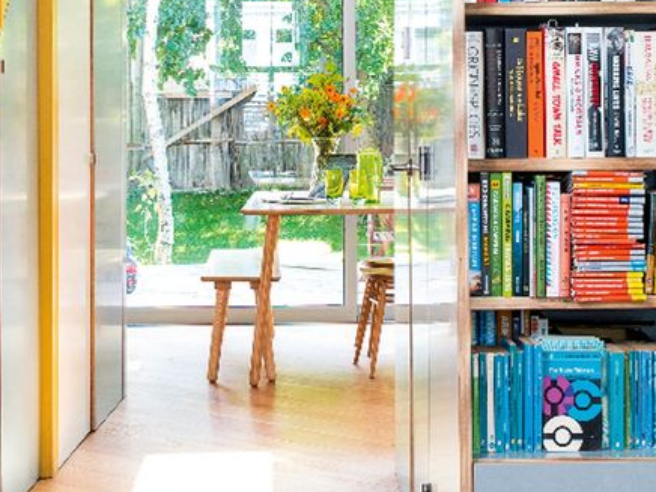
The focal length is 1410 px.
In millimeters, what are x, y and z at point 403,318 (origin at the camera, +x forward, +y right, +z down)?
(4283, 231, 217)

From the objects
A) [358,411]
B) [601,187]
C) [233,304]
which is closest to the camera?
[601,187]

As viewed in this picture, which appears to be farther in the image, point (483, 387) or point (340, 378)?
point (340, 378)

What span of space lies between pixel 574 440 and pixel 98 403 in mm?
3047

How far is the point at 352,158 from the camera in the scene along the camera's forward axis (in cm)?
750

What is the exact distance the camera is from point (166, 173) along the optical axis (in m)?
7.88

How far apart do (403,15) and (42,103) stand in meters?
1.30

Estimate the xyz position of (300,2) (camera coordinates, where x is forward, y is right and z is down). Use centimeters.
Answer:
(777, -15, -136)

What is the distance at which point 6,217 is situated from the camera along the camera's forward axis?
4058mm

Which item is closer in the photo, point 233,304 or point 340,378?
point 340,378

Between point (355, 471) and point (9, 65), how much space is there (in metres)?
1.74

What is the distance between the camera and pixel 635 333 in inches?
115

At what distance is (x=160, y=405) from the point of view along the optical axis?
5788 mm

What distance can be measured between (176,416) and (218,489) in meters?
1.10

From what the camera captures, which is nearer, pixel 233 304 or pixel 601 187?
pixel 601 187

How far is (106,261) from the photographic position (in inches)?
210

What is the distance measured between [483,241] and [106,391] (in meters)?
3.15

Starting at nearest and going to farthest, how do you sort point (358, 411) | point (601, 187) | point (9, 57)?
1. point (601, 187)
2. point (9, 57)
3. point (358, 411)

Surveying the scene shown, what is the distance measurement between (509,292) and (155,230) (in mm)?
5376

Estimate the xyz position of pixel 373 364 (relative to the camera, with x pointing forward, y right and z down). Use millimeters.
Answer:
(6408, 210, 532)

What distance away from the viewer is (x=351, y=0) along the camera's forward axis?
7.75m

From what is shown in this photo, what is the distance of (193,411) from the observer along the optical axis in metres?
5.66

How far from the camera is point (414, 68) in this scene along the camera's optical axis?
11.5 feet
